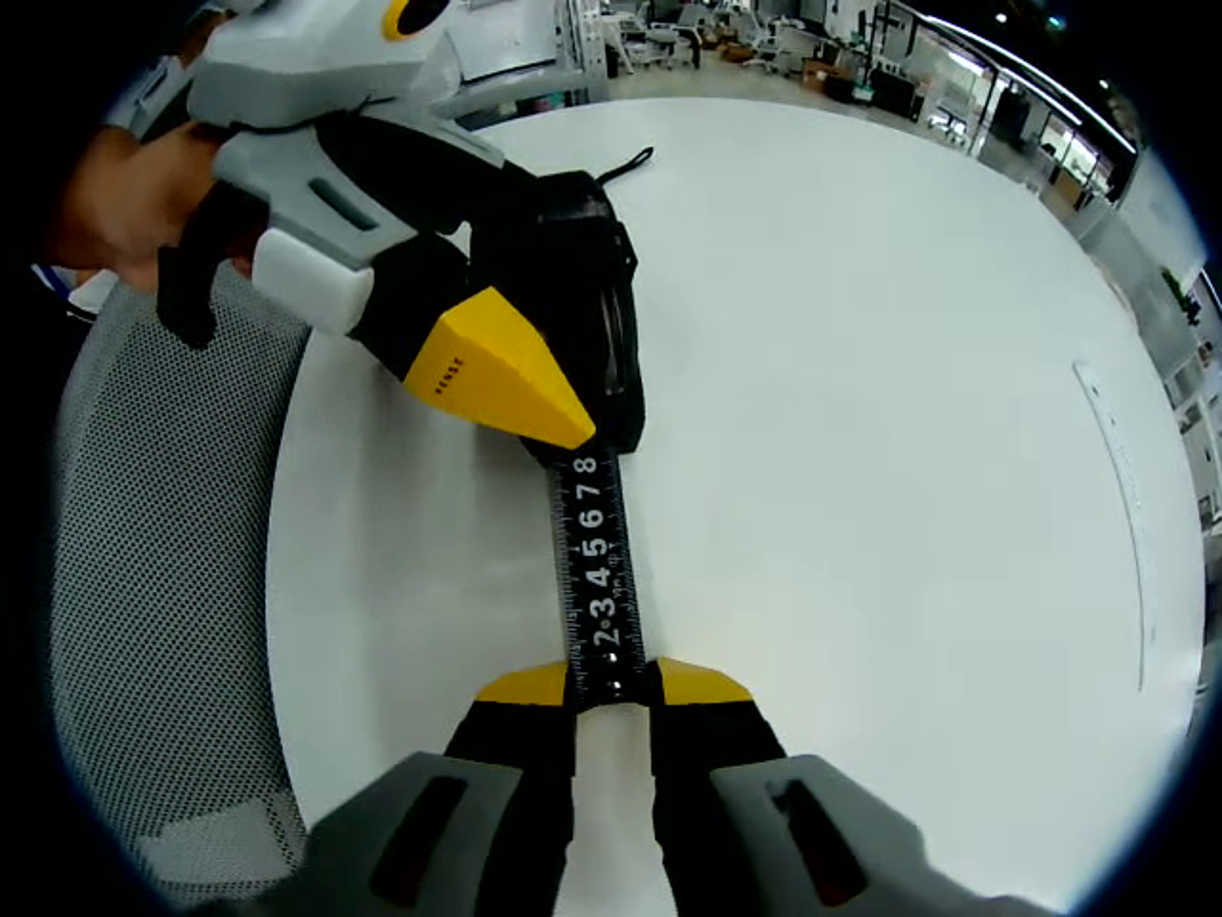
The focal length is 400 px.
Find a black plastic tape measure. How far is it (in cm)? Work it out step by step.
Position in the image: (587, 495)
Endpoints: (559, 581), (632, 575)
Apparent size = sqrt((632 - 559)**2 + (581 - 575)**2) = 73 px
True size ~ 2.2 cm
Depth = focal length * true size / apparent size = 400 * 2.2 / 73 = 12.1 cm
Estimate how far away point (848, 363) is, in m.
0.162
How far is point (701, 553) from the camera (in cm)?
13.7
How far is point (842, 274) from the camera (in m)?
0.185
